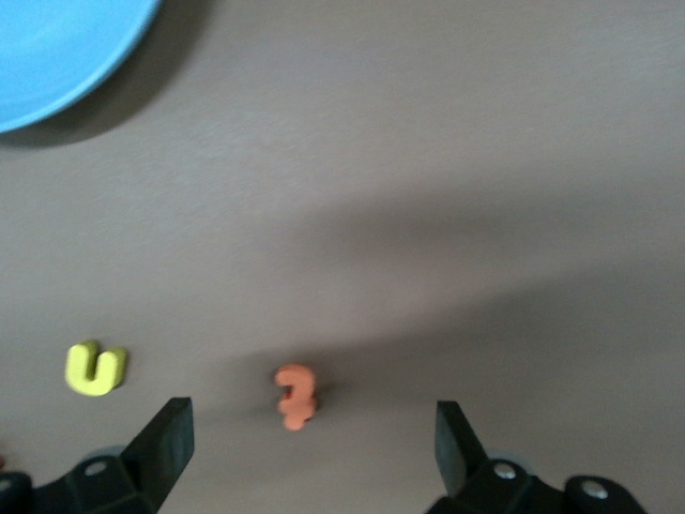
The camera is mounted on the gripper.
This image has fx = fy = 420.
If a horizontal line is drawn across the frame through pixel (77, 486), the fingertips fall above it.
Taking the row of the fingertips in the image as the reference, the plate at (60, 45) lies above it.
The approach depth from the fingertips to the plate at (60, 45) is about 3 cm.
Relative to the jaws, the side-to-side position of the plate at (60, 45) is 11 cm to the left.
